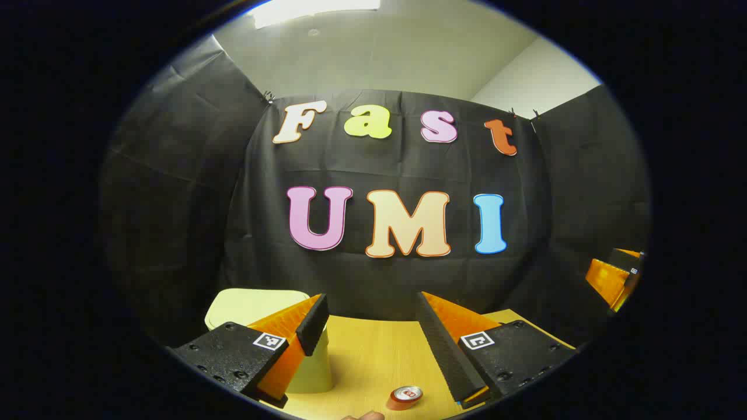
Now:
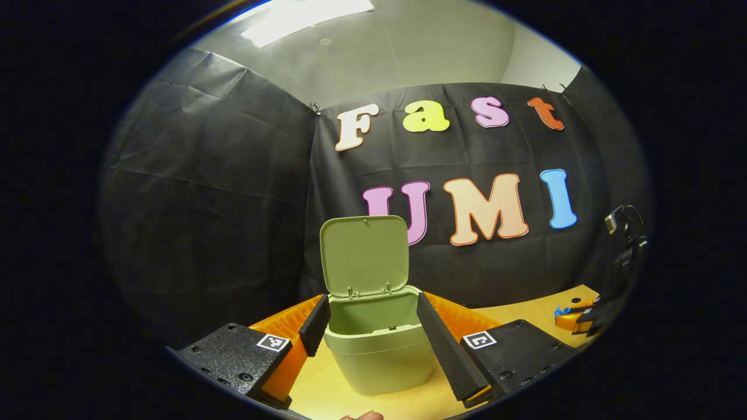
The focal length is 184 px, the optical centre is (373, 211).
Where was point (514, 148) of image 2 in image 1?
[453, 167]
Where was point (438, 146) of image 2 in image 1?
[373, 153]
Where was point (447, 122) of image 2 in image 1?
[389, 131]
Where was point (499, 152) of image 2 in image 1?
[436, 169]
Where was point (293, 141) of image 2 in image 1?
[235, 127]
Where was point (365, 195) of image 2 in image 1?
[289, 192]
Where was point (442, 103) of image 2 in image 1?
[391, 110]
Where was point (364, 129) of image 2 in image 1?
[305, 125]
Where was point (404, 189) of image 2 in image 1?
[326, 192]
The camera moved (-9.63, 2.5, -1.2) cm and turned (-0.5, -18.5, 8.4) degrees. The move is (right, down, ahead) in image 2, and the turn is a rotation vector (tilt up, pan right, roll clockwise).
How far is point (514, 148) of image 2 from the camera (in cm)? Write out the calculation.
Match in image 1: (453, 167)
Lens distortion: too large to triangulate
Depth by eye ≈ 58.9 cm
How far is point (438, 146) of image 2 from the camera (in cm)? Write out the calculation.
Match in image 1: (373, 153)
Lens distortion: too large to triangulate
Depth by eye ≈ 74.4 cm
